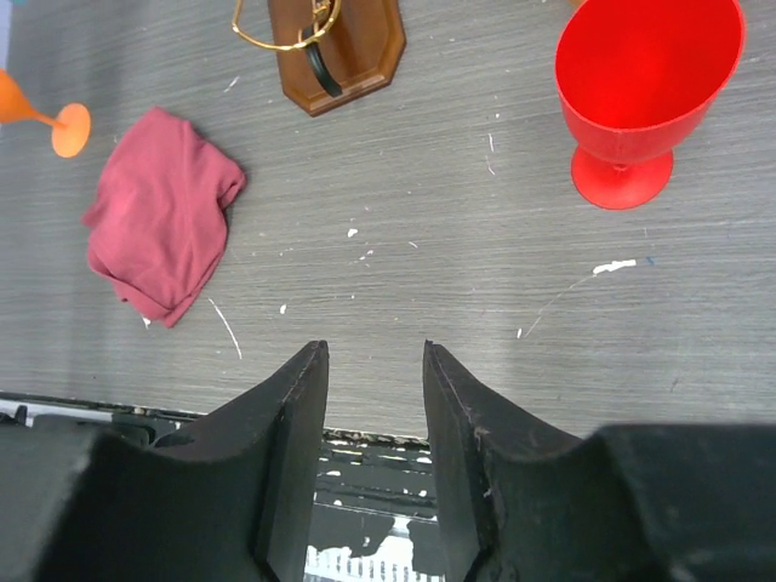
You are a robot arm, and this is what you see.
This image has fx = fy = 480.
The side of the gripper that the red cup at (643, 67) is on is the right.
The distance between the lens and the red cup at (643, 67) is 294 mm.
